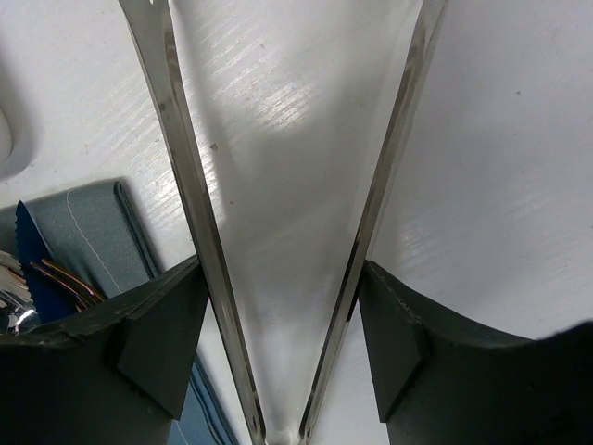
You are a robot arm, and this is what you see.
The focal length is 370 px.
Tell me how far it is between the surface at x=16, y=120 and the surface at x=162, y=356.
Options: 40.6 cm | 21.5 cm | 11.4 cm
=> 11.4 cm
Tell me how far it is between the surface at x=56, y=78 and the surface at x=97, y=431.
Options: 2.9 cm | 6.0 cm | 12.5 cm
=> 12.5 cm
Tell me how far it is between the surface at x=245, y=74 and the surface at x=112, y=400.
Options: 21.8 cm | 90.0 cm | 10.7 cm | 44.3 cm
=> 10.7 cm
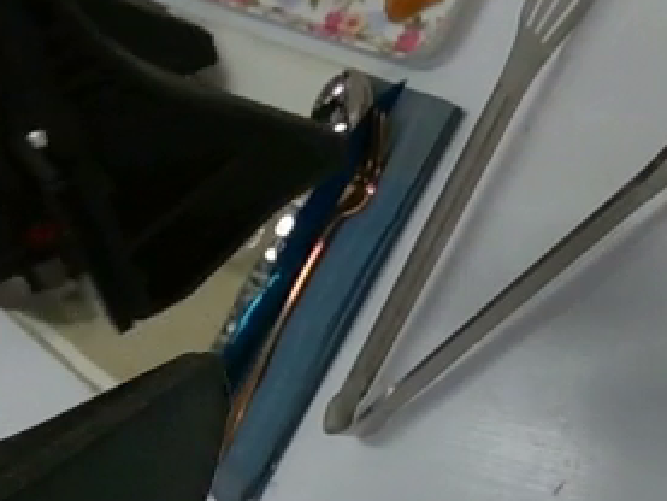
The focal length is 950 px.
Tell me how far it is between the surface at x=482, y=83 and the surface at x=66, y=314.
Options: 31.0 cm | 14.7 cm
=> 31.0 cm
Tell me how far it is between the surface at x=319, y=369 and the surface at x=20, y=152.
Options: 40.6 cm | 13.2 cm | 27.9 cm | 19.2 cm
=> 27.9 cm
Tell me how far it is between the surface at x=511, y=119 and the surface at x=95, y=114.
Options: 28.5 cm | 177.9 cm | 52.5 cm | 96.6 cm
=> 28.5 cm
